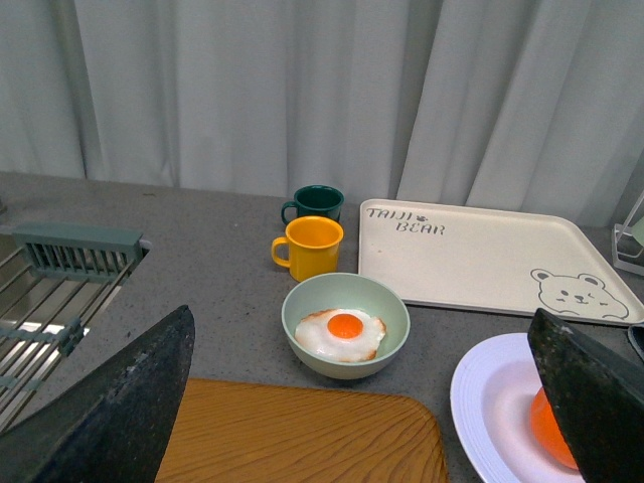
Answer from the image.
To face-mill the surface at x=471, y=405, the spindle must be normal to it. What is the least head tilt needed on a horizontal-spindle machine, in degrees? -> 78
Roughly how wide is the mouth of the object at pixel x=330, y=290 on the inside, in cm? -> 12.8
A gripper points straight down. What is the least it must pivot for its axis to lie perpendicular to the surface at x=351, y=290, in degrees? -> 66
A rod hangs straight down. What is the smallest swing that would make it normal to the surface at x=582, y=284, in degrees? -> 1
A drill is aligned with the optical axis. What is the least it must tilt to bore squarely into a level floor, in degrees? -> 57
